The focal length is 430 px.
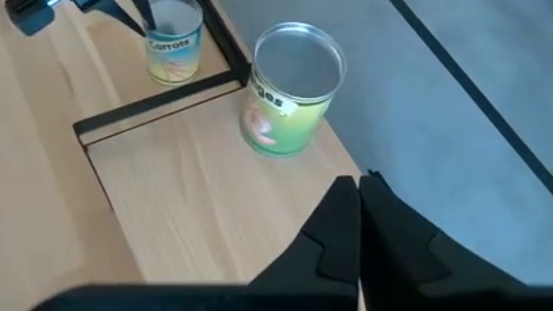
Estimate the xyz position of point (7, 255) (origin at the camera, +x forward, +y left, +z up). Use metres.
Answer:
(0.441, 0.263, -0.097)

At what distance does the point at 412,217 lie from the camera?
0.262 ft

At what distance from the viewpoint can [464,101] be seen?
5.726 ft

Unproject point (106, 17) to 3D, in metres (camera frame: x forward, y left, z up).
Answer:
(0.582, 0.230, 0.188)

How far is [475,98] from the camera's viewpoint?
5.791 ft

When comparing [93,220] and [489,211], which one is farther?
[489,211]

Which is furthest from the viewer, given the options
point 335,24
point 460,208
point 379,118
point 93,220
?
point 335,24

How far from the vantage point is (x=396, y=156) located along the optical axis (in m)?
1.560

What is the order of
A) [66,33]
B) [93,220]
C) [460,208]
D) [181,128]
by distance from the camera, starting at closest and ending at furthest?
[181,128], [93,220], [66,33], [460,208]

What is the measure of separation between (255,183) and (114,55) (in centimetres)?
31.6

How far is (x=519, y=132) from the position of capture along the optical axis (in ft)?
5.662

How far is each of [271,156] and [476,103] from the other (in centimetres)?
164.2

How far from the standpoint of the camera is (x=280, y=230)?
0.346 metres

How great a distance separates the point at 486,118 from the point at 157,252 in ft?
5.674

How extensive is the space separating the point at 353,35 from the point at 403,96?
347mm

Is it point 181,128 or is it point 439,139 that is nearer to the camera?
point 181,128

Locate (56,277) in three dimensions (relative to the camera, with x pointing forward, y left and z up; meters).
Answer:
(0.439, 0.214, -0.119)

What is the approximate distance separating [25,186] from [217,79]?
0.833ft

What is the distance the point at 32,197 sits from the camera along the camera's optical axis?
0.467 metres

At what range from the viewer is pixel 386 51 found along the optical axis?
178.7cm

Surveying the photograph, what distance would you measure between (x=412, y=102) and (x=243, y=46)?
4.133ft

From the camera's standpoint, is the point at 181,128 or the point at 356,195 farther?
the point at 181,128

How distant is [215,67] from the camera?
0.576m
